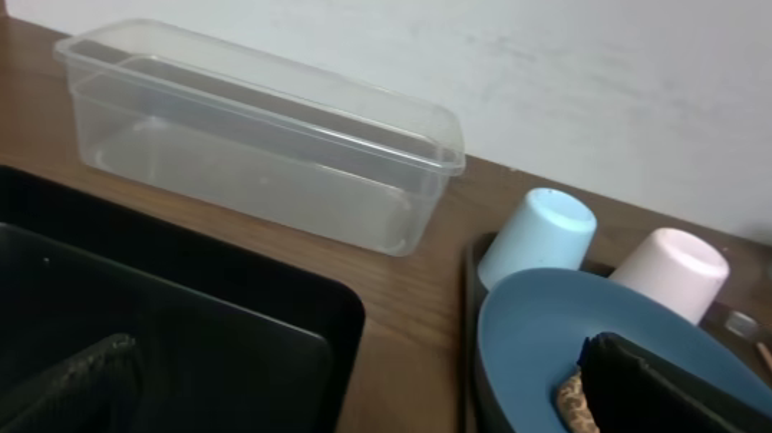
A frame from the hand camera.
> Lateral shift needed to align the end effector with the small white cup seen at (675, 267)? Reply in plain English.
Close to 9.0 inches to the right.
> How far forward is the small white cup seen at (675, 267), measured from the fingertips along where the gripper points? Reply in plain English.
8.3 inches from the fingertips.
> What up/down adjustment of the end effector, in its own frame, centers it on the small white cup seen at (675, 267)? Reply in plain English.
Go 4.9 inches down.
